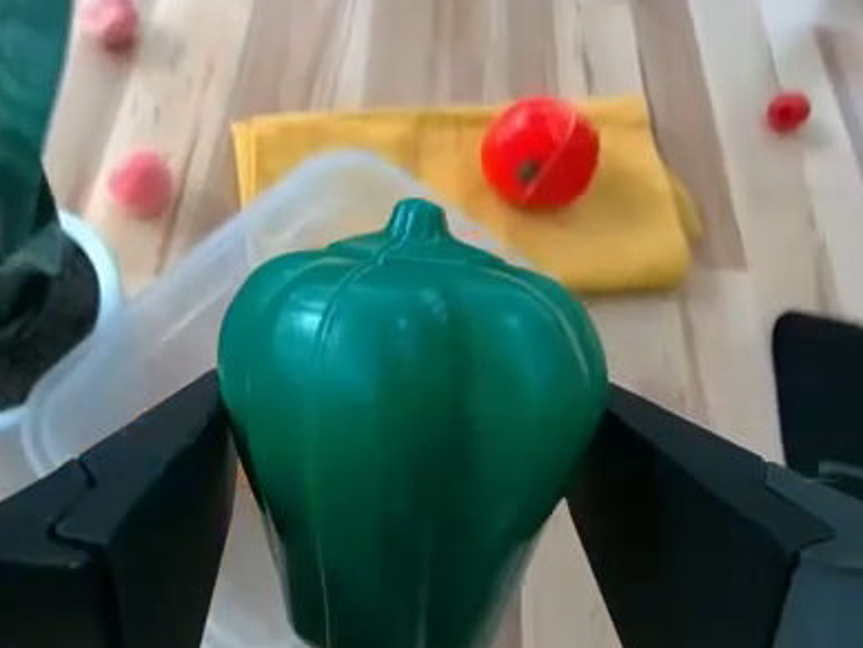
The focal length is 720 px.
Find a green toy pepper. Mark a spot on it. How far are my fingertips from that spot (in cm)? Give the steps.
Where the fingertips would meet: at (410, 407), depth ≈ 11.0 cm
Green toy pepper: at (411, 367), depth ≈ 7.3 cm
Forward = object depth − fingertip depth = 7.3 − 11.0 = -3.7 cm
Right of the fingertips ≈ -0.3 cm
Down from the fingertips ≈ -1.0 cm
Straight-line distance = √(forward² + right² + down²) = √((-3.7)² + (-0.3)² + (-1.0)²) = 3.8 cm
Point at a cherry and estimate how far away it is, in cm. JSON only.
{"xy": [790, 107], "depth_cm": 43.9}
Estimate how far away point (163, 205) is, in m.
0.377
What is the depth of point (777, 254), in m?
0.402
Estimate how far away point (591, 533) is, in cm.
9.3
